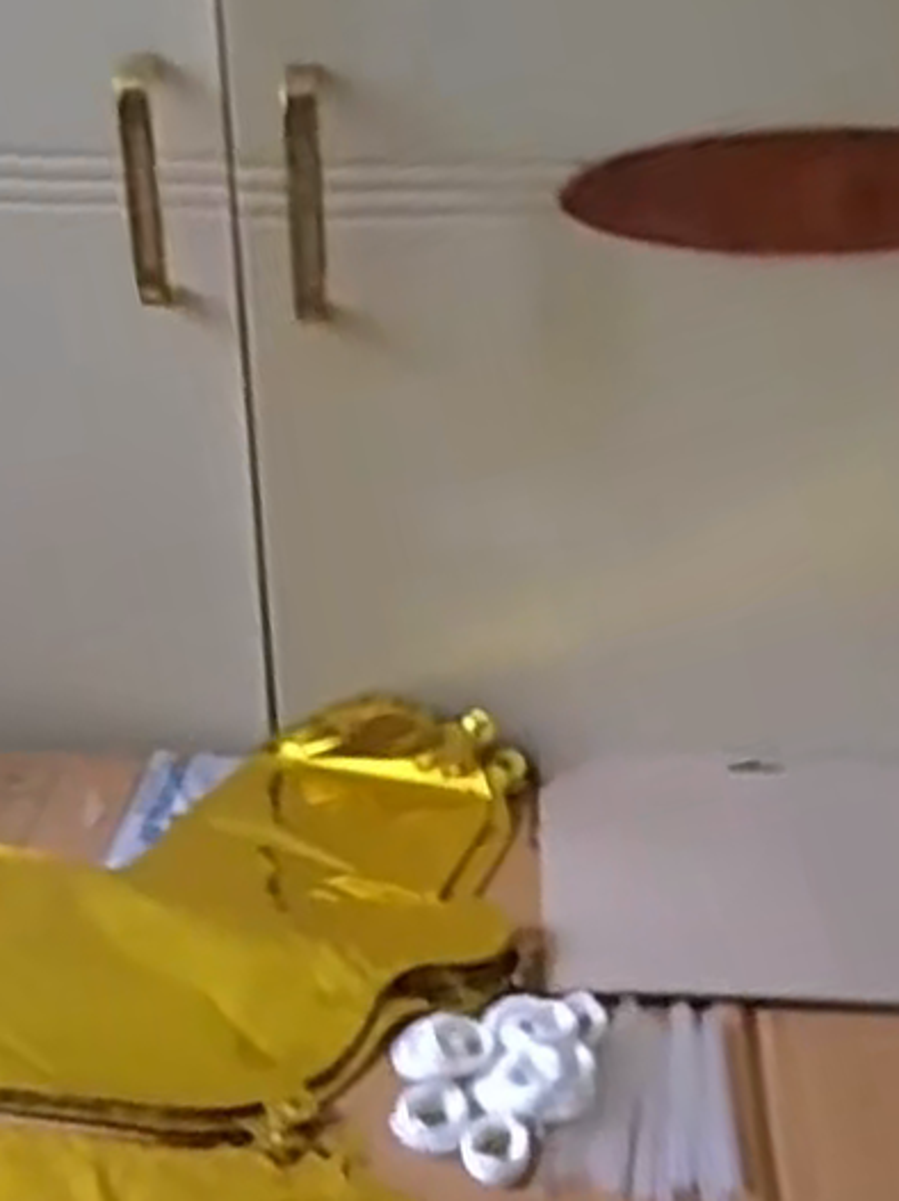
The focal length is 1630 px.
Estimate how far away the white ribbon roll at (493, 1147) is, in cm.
56.4
